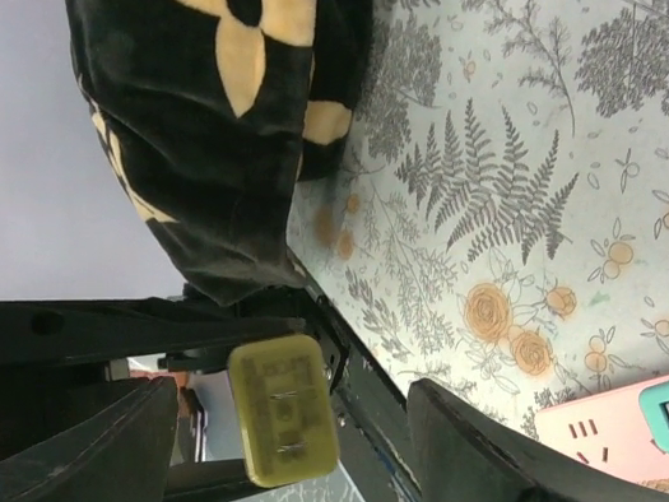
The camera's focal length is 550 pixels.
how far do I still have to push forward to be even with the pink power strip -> 5 cm
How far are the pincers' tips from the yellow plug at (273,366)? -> 1 cm
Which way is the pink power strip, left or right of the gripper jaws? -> Right
